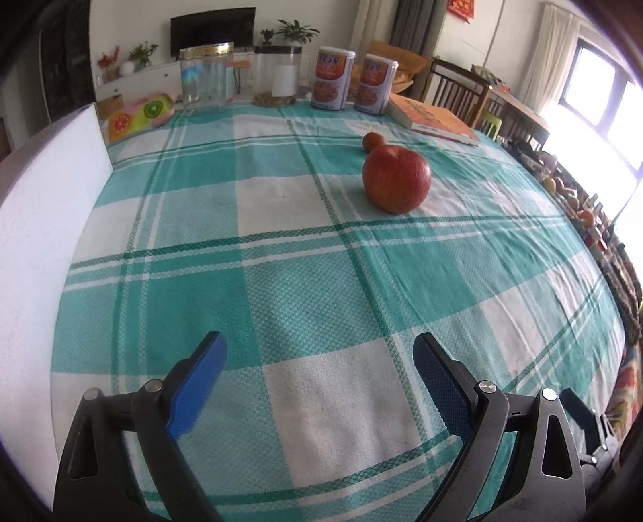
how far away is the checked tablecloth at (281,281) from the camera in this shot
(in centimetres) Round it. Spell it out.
Seventeen centimetres
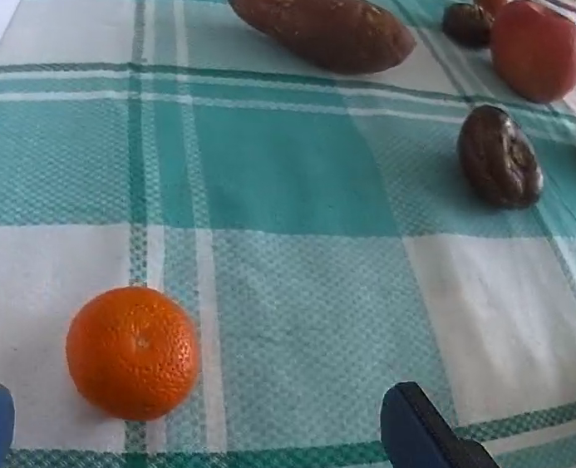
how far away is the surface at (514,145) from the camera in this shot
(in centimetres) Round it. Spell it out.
Twenty-one centimetres
